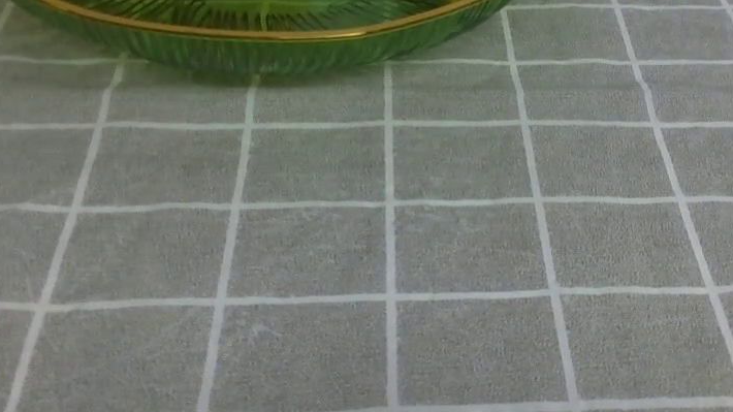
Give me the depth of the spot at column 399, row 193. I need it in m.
0.304

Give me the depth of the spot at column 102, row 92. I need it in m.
0.343

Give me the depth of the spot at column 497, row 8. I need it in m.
0.344

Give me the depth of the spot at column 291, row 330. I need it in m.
0.265

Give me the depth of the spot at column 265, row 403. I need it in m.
0.249

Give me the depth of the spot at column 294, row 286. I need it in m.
0.277

